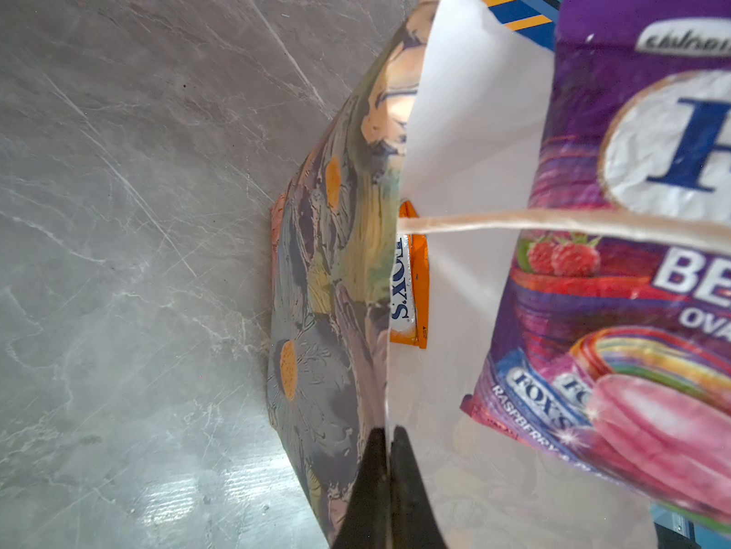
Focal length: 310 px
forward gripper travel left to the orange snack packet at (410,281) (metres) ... 0.225
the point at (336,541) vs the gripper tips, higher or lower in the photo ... lower
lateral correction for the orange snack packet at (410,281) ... right
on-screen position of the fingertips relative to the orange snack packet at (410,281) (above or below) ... below
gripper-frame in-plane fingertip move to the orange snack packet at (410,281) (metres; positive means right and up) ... (0.024, -0.068)
